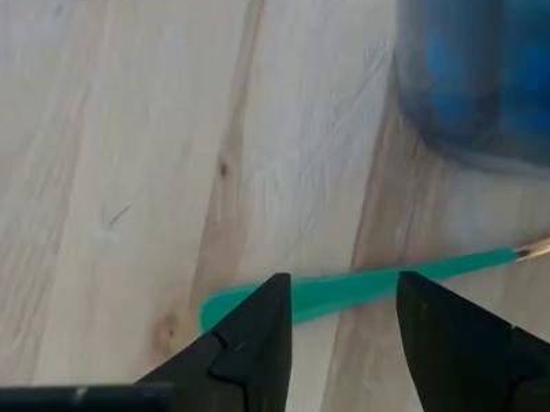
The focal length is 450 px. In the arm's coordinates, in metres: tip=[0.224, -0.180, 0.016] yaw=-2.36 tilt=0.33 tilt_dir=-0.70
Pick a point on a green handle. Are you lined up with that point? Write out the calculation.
Green handle: at (326, 294)
Going straight down, the gripper lands at: (337, 272)
Offset right in the image ~ -0.004 m
Offset up in the image ~ -0.006 m
Image right, in the arm's axes = (cos(yaw), sin(yaw)) = (cos(-2.36), sin(-2.36)) = (-0.710, -0.704)
Image up, in the arm's axes = (-sin(yaw), cos(yaw)) = (0.704, -0.710)
Move = offset right * image right + offset up * image up = -0.004 * (-0.710, -0.704) + (-0.006) * (0.704, -0.710) = (-0.001, 0.007) m
Target = tip + move = (0.224, -0.180) + (-0.001, 0.007) = (0.223, -0.173) m
Distance to move = sqrt((-0.001)**2 + 0.007**2) = 0.007 m
Lined up (within 0.02 m)? 0.007 < 0.02, so yes
